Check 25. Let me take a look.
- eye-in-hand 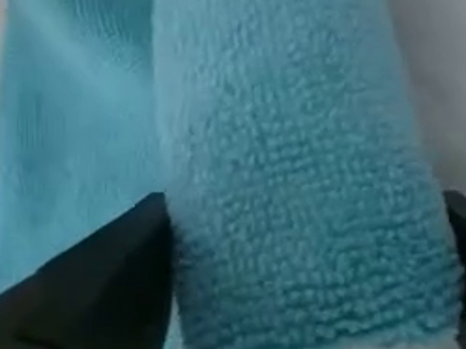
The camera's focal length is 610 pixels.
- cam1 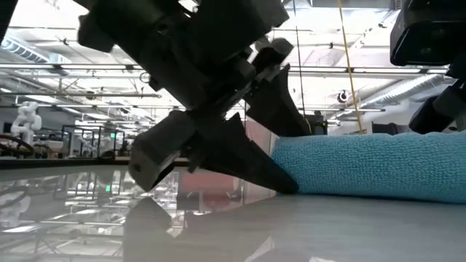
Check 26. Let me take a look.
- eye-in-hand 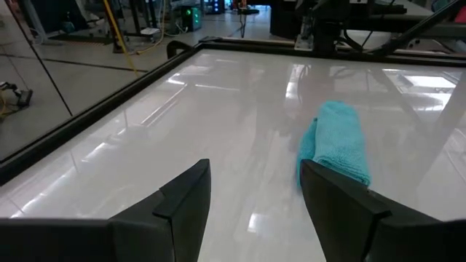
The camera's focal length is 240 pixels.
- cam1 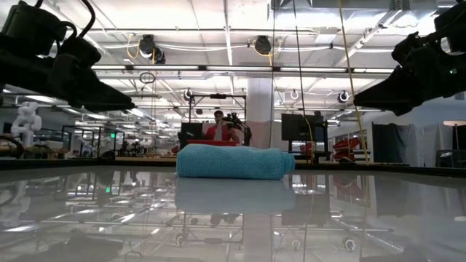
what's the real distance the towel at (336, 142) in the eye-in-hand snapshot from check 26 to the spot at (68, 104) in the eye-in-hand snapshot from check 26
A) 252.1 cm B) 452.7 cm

A

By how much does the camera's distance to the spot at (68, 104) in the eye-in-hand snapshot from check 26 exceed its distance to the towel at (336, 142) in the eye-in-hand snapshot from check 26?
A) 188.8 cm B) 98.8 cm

A

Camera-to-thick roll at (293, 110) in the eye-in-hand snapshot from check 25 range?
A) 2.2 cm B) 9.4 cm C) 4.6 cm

B

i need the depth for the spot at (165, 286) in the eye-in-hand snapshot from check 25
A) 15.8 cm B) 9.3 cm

B

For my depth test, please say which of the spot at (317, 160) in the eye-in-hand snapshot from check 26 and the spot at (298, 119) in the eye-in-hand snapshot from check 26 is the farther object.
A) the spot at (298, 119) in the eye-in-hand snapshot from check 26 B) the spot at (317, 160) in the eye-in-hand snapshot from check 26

A

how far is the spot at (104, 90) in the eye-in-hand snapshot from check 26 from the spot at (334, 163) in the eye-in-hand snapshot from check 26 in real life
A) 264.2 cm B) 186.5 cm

A

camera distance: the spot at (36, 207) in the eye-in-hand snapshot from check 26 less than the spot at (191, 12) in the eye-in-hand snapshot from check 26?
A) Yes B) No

A

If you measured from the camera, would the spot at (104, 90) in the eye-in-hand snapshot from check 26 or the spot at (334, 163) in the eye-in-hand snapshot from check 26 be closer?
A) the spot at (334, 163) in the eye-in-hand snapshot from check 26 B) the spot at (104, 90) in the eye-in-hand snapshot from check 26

A

